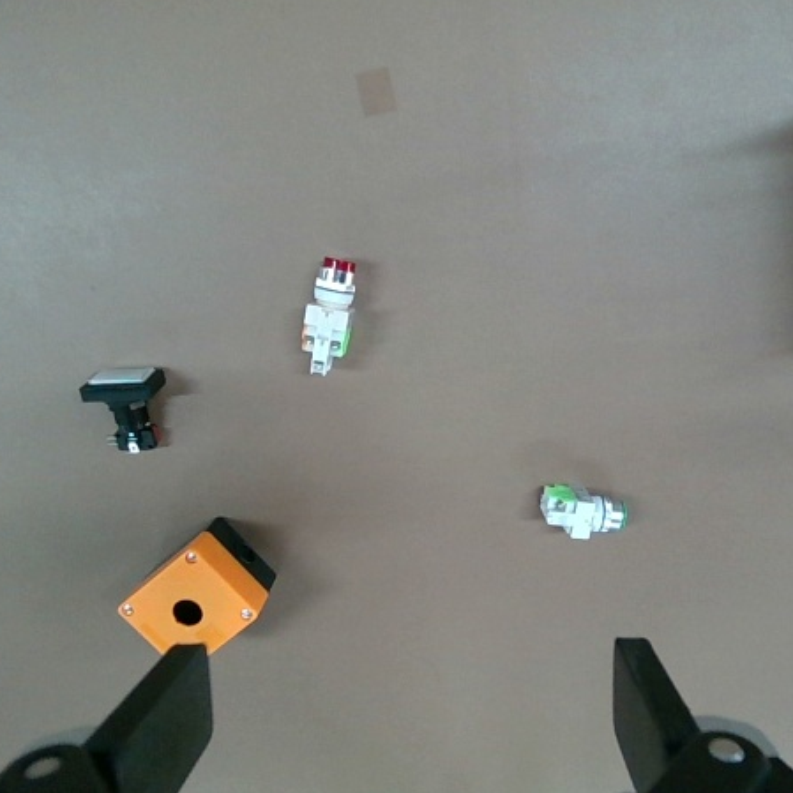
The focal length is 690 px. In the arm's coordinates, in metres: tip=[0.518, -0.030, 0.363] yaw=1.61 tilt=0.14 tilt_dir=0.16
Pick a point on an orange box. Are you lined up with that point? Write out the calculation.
Orange box: pixel (209, 592)
Going straight down, the gripper lands at: (436, 367)
Error right in the image ~ -0.167 m
Error up in the image ~ -0.147 m
Image right, in the arm's axes = (cos(yaw), sin(yaw)) = (cos(1.61), sin(1.61)) = (-0.039, 0.999)
Image up, in the arm's axes = (-sin(yaw), cos(yaw)) = (-0.999, -0.039)
Move = error right * image right + error up * image up = -0.167 * (-0.039, 0.999) + (-0.147) * (-0.999, -0.039) = (0.153, -0.161) m
New position = tip + move = (0.518, -0.030) + (0.153, -0.161) = (0.671, -0.191) m
Distance to move = sqrt(0.153**2 + (-0.161)**2) = 0.222 m
Lined up (within 0.02 m)? 0.222 >= 0.02, so no
